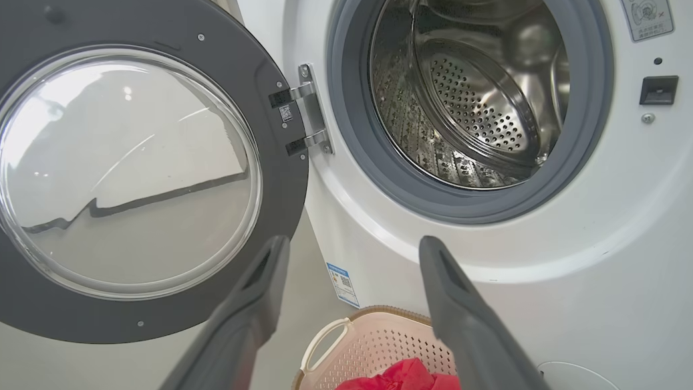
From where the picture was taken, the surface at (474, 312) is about 7.1 centimetres away.
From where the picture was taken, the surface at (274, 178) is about 45.4 centimetres away.
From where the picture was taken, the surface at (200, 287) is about 42.9 centimetres away.
